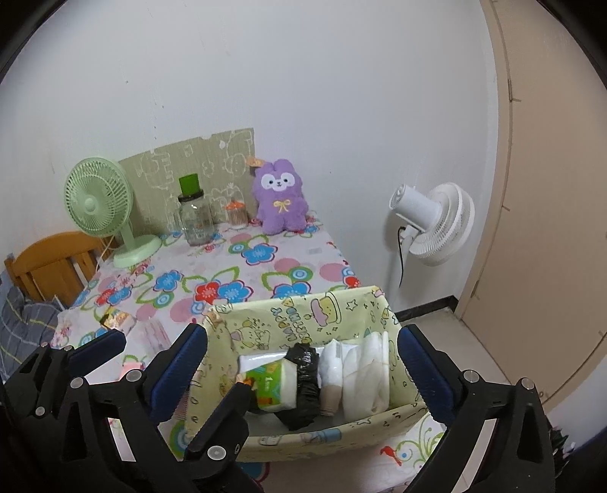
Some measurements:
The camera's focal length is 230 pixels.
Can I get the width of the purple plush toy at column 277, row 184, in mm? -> roughly 120 millimetres
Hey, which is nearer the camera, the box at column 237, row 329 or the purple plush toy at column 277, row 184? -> Looks like the box.
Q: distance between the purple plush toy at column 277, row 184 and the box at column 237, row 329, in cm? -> The distance is about 44.0 centimetres.
